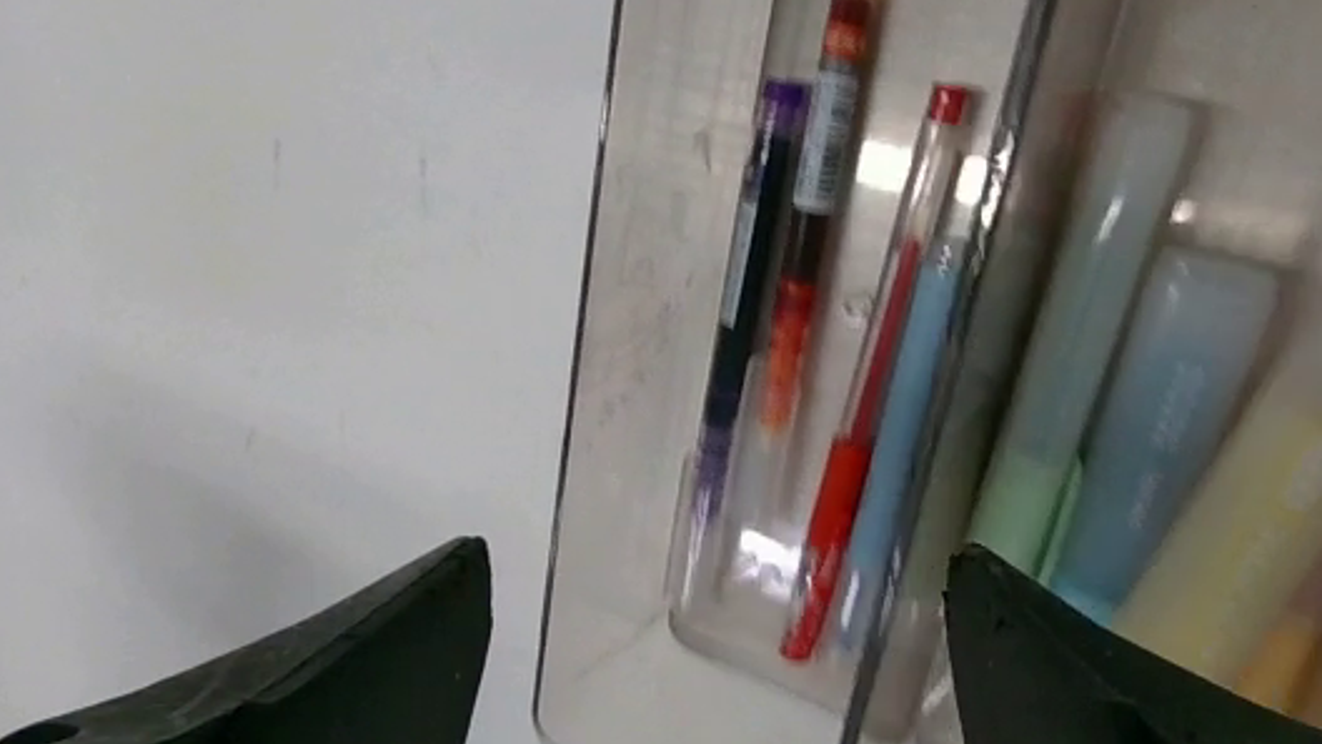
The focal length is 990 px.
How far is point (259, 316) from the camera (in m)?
0.340
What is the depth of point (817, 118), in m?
0.227
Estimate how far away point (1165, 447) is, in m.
0.196
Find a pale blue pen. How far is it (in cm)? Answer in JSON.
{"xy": [922, 359], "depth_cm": 22.4}
